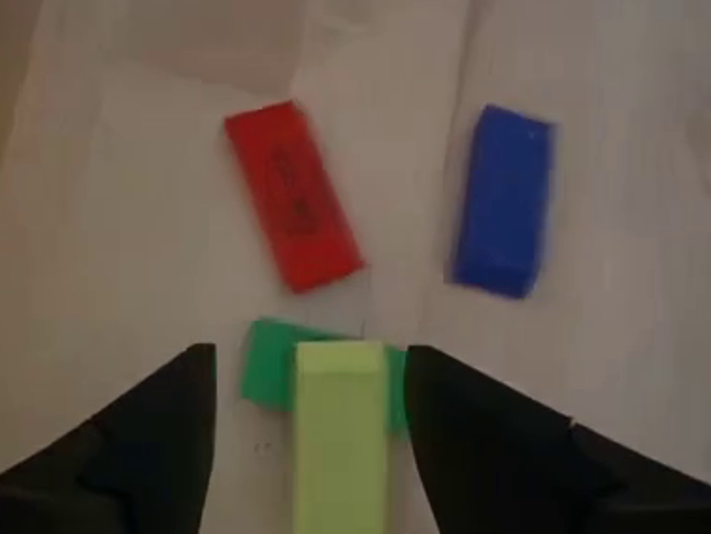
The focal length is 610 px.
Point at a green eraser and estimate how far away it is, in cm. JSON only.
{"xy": [340, 365], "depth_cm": 14.3}
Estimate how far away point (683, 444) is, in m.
0.160
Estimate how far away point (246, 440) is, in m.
0.145
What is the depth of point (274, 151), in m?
0.156
